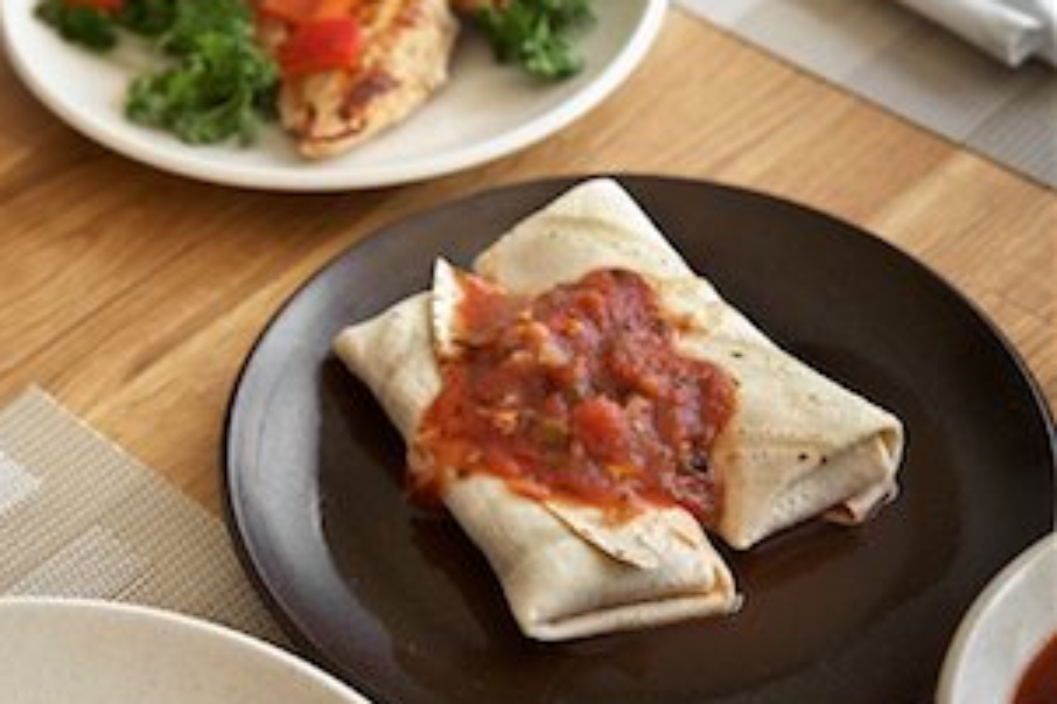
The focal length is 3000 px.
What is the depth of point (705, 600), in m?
0.940
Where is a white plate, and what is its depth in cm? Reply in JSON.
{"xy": [446, 117], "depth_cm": 115.6}
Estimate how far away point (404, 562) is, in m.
0.970
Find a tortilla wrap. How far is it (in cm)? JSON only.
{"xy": [775, 387], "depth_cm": 98.2}
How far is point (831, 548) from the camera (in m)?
0.957
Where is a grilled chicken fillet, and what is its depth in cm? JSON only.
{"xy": [379, 68], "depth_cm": 114.3}
